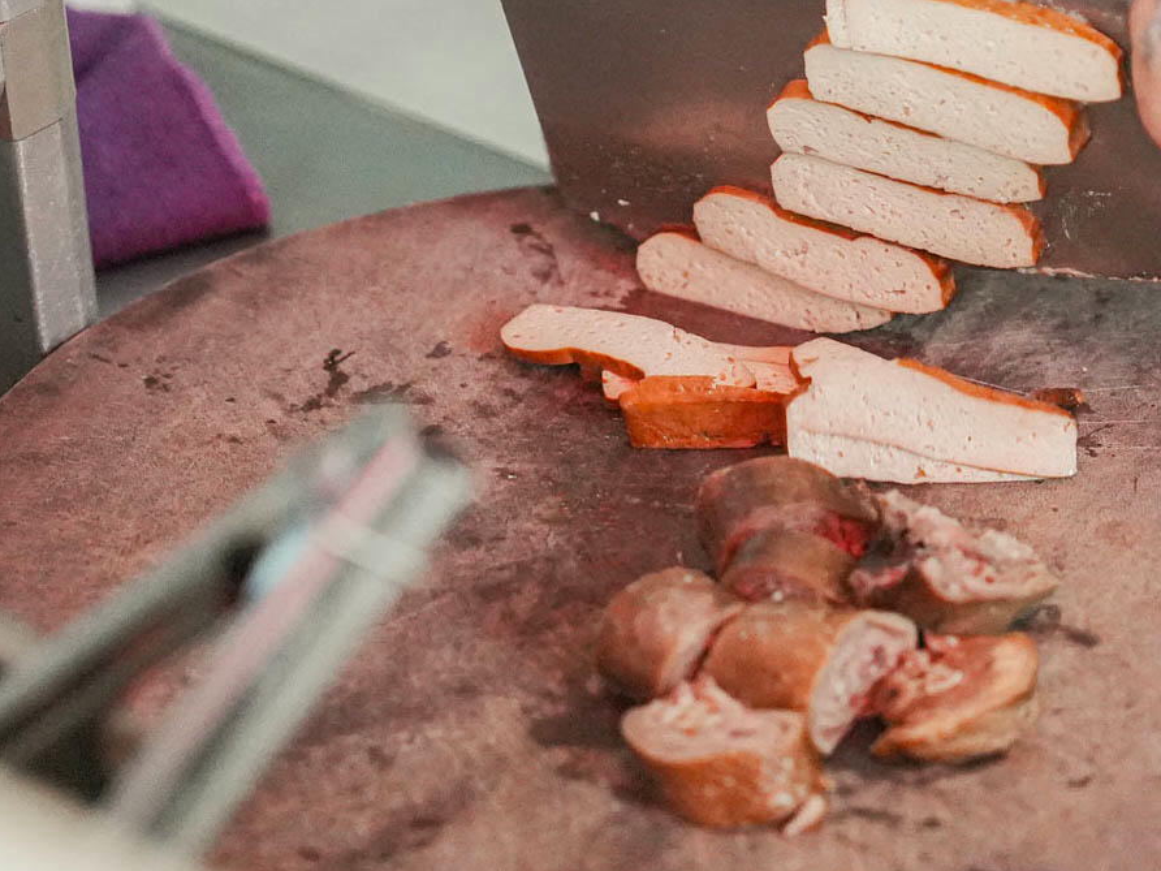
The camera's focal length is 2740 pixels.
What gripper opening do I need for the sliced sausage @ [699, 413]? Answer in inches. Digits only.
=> 0.7
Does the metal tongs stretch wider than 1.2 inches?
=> yep
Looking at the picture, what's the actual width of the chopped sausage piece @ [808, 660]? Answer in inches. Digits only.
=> 1.2
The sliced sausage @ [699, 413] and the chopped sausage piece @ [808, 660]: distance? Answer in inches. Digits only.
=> 4.5
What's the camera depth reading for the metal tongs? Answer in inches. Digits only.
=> 22.5
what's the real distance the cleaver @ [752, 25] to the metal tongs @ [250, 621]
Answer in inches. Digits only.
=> 8.3
